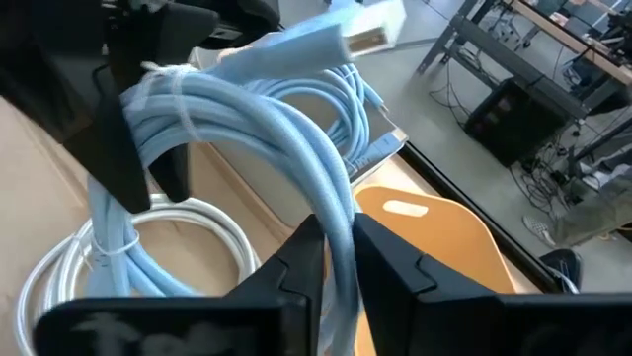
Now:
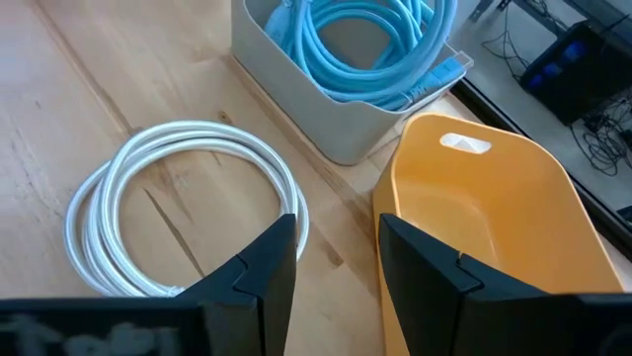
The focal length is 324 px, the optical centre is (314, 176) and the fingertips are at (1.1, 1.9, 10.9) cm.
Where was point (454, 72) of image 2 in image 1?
[393, 145]
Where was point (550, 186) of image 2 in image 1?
[476, 243]
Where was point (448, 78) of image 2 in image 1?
[388, 150]
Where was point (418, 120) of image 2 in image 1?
[363, 191]
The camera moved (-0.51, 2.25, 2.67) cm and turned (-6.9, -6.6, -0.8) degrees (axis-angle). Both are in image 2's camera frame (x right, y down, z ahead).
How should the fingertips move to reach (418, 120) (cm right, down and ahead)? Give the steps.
In image 1: (363, 191)
Lens distortion: small
Corrected for the turn = (363, 191) rotated by (6.9, 6.6, 0.8) degrees = (402, 153)
Parallax in y = 153 - 120 = 33 px
Pixels from centre = 153 - 176 = -23 px
Depth = (focal length · move down - pixels from centre · move ahead) / parallax = (324 · 2.25 - (-23) · 2.67) / 33 = (729 - (-61.41)) / 33 = 790.41 / 33 = 24.0 cm
Right of the camera = (x - centre x) · depth / focal length = (418 - 314) · 24.0 / 324 = 7.7 cm
Down from the camera = (y - centre y) · depth / focal length = (120 - 176) · 24.0 / 324 = -4.1 cm
From the fingertips = (right, down, depth) - fingertips = (7.7, -4.1, 24.0) - (1.1, 1.9, 10.9) = (6.6, -6.0, 13.1) cm
Would closing now pinch that exact spot? no
